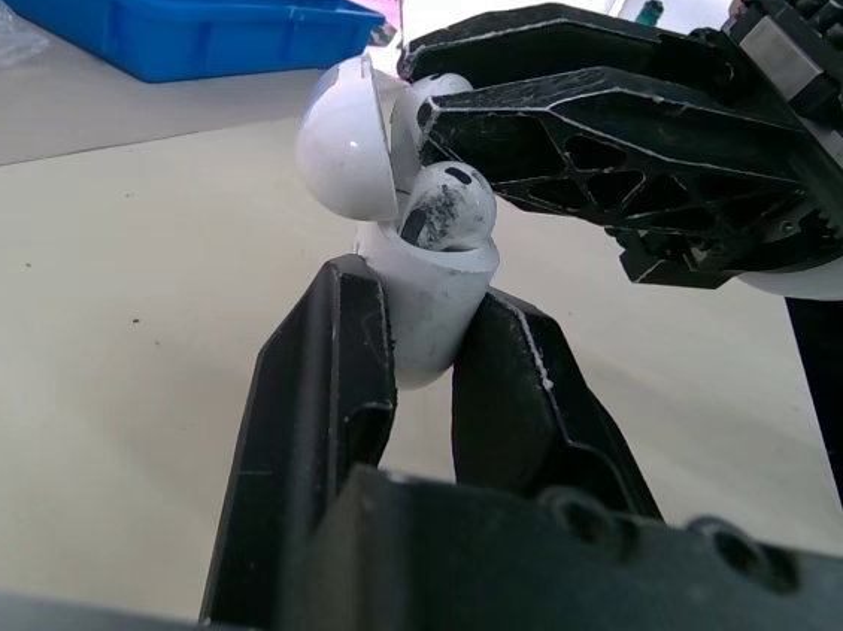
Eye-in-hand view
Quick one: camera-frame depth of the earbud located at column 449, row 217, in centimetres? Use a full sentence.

The z-distance from the camera to the earbud located at column 449, row 217 is 7.9 cm.

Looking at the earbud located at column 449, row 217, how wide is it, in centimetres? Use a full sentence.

Width-wise, the earbud located at column 449, row 217 comes in at 1.3 cm.

